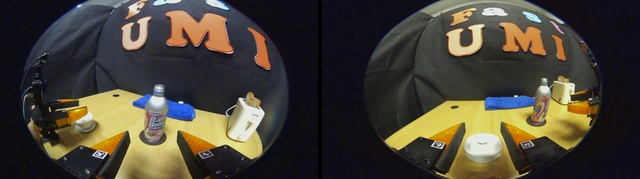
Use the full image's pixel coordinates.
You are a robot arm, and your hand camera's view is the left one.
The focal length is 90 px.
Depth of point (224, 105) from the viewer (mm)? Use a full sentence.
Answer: The camera is separated from point (224, 105) by 379 mm.
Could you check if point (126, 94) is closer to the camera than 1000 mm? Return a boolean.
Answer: true
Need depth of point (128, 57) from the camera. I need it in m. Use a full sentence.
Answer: Point (128, 57) appears at a camera distance of 0.572 m.
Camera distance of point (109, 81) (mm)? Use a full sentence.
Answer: In this image, the depth of point (109, 81) is roughly 725 mm.
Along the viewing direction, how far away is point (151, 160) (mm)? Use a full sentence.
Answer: The camera sees point (151, 160) at a depth of 157 mm.
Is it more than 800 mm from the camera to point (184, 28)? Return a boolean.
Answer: false
